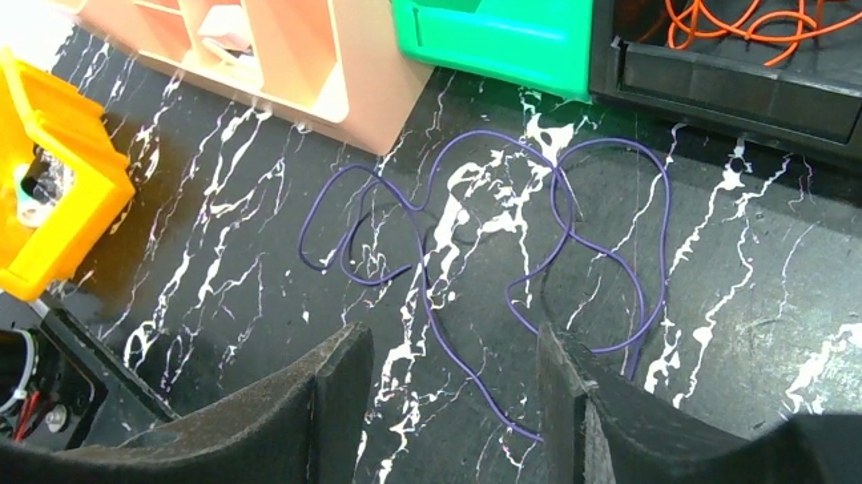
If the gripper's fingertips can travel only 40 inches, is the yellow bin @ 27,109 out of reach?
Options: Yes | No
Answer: No
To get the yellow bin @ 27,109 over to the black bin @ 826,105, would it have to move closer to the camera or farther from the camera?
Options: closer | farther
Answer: closer
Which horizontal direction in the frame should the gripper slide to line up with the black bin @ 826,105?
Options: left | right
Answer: right
